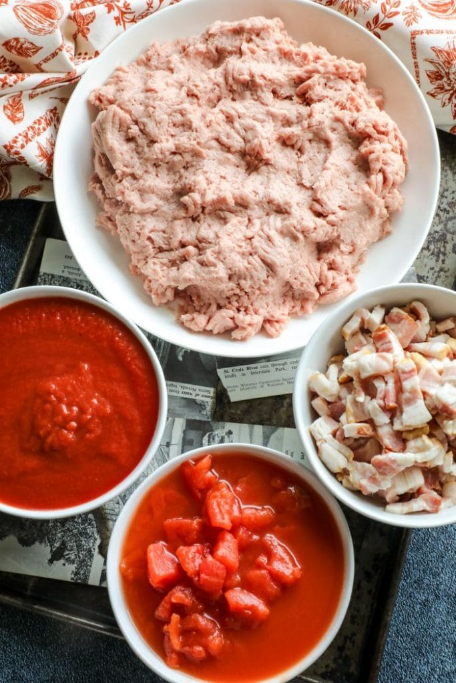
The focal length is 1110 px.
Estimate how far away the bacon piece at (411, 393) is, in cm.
63.3
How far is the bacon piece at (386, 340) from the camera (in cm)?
65.1
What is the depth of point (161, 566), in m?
0.666
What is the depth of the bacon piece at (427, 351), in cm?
65.7
